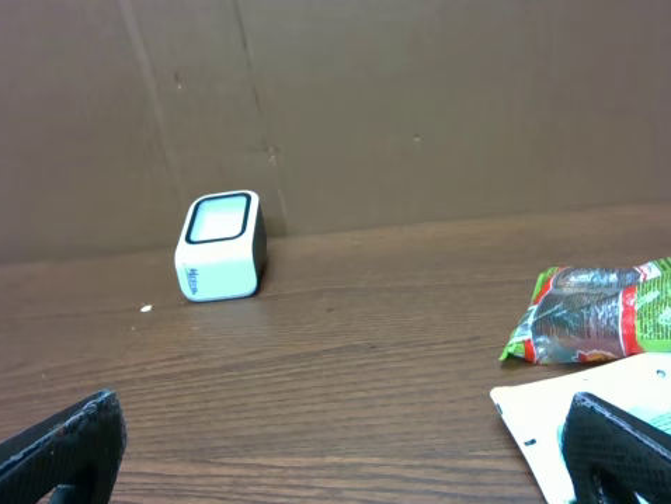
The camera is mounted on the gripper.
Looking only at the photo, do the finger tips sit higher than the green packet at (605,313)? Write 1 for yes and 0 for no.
0.
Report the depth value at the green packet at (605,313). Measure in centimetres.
32.0 cm.
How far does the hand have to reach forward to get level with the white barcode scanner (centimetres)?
38.6 cm.
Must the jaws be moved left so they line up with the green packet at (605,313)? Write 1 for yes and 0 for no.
0
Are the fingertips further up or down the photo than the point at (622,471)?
Up.
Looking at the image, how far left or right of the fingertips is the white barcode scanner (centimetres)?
Left: 13.4 cm.
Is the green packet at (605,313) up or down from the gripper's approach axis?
Down.
